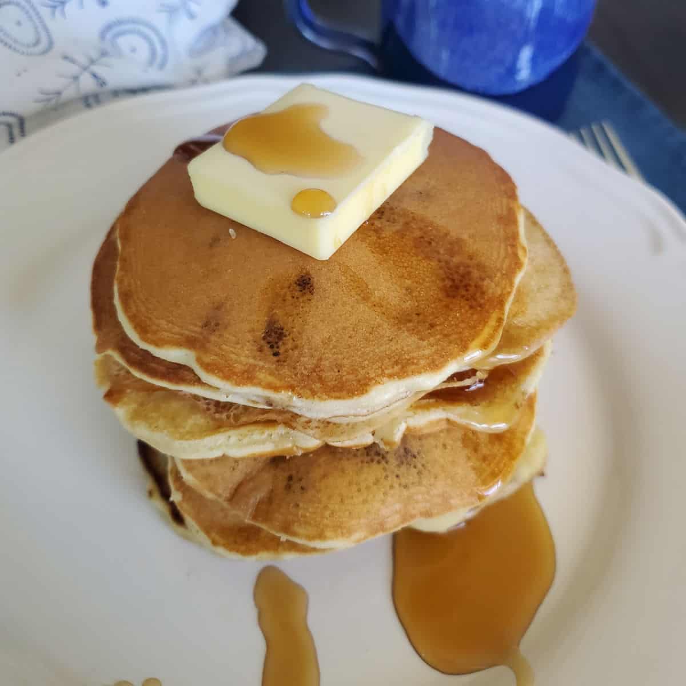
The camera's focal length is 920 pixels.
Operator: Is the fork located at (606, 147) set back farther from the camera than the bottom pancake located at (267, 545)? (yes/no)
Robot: yes
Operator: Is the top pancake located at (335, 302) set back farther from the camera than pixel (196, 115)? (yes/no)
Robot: no
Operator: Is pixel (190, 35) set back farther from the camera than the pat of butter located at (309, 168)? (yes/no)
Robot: yes
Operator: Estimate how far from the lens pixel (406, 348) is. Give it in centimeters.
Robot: 17.6 cm
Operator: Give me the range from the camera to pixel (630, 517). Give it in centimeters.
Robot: 20.4 cm
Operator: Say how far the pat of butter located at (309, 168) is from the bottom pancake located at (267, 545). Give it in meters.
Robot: 0.082 m
